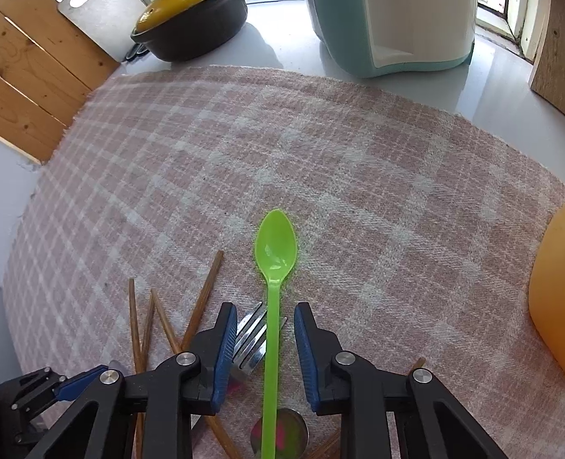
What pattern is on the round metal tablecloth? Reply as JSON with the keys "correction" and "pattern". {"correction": "The table covering is woven fabric, not metal.", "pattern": "plaid"}
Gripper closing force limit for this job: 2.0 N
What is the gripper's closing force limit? 2.0 N
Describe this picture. A gripper with two dark blue fingers reaches over a plaid-covered table holding several utensils and thin brown sticks, with a black pan and a pale container near the far edge.
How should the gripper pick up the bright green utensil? Gently, by its thin handle.
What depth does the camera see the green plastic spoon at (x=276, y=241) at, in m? 0.148 m
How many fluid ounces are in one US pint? 16 US fluid ounces
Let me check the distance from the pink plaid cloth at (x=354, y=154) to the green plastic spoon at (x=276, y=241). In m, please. 0.078 m
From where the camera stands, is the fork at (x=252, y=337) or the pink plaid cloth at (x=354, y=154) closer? the fork
